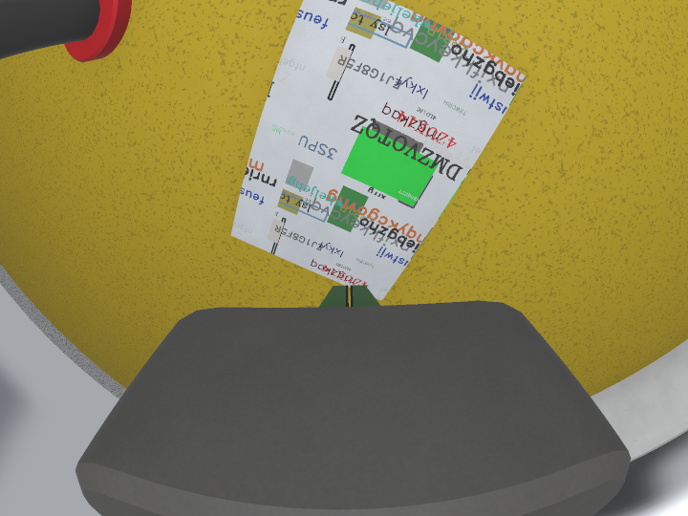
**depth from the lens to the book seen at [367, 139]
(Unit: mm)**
199

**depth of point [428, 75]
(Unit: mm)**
167

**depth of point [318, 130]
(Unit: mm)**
201

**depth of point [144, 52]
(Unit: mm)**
182

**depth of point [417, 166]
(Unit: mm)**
205

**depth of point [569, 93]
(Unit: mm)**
157

